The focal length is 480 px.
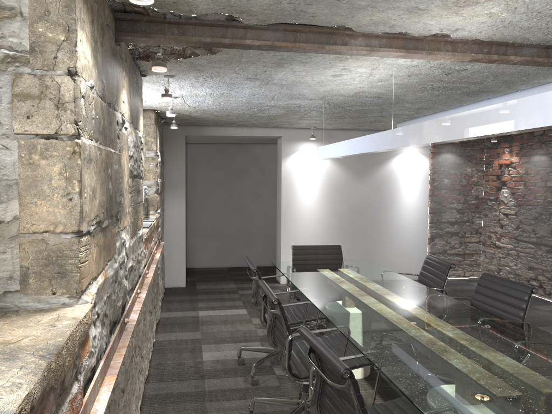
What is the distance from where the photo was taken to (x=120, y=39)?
84.2 inches

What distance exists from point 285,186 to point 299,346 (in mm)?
3846

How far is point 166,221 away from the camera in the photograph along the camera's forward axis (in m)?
6.37

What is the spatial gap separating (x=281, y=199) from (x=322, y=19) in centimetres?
456

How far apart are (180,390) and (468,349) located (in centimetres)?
201

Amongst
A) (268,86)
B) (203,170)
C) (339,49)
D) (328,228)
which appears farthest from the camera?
(203,170)

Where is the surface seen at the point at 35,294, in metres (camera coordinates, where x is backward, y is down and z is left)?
(-1.38, 0.25, 0.69)

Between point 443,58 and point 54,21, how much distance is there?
5.98 feet

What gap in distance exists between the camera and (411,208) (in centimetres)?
698

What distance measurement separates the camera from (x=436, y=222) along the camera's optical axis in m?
6.80

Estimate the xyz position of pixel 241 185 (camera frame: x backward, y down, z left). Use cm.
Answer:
(-789, -36, 56)

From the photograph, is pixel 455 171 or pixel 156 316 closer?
pixel 156 316

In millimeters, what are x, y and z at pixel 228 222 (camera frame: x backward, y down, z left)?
(-7884, 257, 769)

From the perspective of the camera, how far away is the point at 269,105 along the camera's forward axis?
15.0 ft

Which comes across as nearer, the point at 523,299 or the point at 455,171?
the point at 523,299

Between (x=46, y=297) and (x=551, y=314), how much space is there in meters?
4.71

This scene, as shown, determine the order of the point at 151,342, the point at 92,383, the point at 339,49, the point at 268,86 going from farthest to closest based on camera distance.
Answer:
the point at 151,342 → the point at 268,86 → the point at 339,49 → the point at 92,383

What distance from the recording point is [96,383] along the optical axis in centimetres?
144

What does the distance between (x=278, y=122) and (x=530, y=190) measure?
2.91 metres

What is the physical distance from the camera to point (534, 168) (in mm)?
4880

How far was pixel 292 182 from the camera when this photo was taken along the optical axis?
6.64 m

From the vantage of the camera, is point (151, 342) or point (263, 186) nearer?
point (151, 342)

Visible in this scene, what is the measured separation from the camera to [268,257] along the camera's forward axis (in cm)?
804
